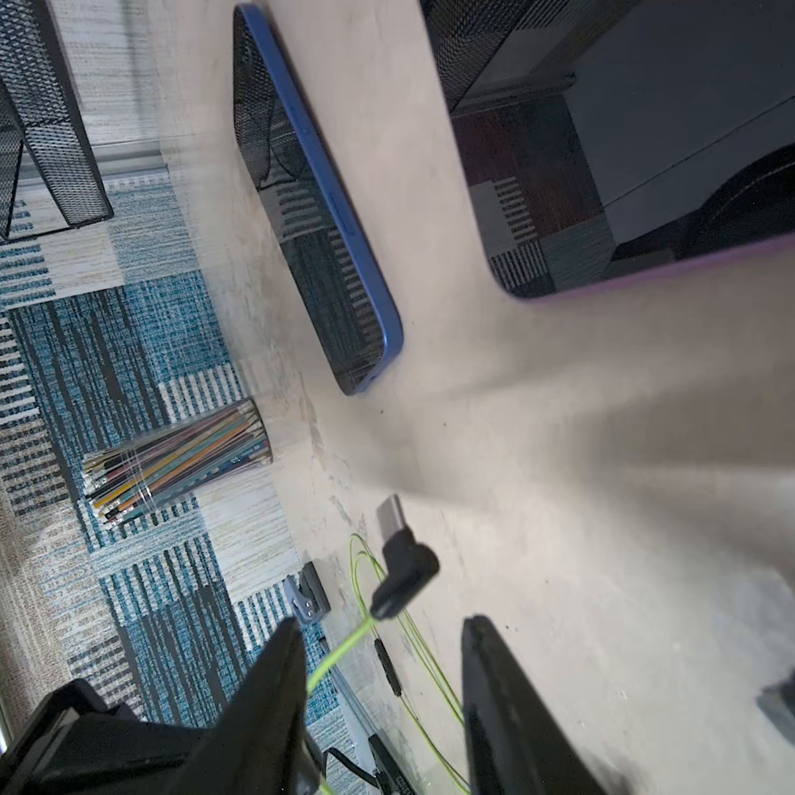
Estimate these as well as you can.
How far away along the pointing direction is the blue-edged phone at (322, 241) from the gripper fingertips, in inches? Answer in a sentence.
To be level with the blue-edged phone at (322, 241), the gripper must still advance 5.0 inches.
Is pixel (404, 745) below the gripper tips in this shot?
Yes.
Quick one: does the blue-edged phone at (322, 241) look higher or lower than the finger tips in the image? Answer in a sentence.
In the image, the blue-edged phone at (322, 241) appears higher than the finger tips.
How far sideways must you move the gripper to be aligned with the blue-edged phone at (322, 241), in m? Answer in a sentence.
With respect to the gripper tips, the lateral displacement of the blue-edged phone at (322, 241) is 0.027 meters to the left.
